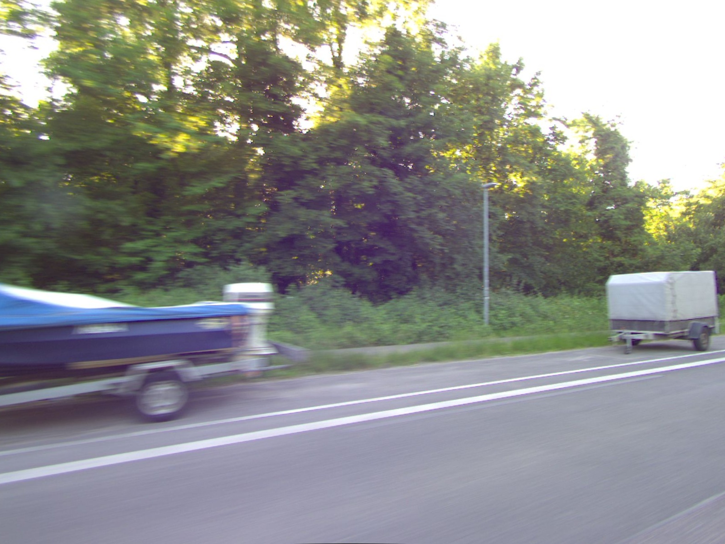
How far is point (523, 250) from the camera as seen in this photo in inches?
1089

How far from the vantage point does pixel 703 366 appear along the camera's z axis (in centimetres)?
875

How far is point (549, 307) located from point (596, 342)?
6.27 meters

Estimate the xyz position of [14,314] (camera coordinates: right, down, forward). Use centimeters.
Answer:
(-361, 42, 455)

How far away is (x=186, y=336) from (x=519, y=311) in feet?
49.6

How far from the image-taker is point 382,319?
47.5 ft

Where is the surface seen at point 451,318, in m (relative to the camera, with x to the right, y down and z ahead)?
(3.18, 1.58, 15.97)

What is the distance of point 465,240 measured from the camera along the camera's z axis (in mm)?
20897

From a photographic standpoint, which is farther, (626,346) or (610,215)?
(610,215)

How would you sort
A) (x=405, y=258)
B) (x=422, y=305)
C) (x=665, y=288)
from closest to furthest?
(x=665, y=288) < (x=422, y=305) < (x=405, y=258)

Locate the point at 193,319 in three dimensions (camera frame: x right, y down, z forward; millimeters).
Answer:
(-2085, 567, 5446)

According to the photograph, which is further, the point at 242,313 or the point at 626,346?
the point at 626,346

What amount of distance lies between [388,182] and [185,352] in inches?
483

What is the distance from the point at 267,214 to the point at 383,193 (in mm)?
4848

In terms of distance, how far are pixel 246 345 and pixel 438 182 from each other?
40.5 feet

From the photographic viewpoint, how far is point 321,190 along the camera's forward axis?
1565cm

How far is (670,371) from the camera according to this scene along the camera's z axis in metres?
8.04

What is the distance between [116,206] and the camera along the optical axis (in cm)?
1373

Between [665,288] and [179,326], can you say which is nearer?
[179,326]

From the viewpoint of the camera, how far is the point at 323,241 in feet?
52.7

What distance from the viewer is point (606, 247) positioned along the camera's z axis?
89.0 ft

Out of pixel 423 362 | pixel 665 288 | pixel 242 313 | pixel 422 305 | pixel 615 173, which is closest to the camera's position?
pixel 242 313

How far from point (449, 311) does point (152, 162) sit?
36.9 feet
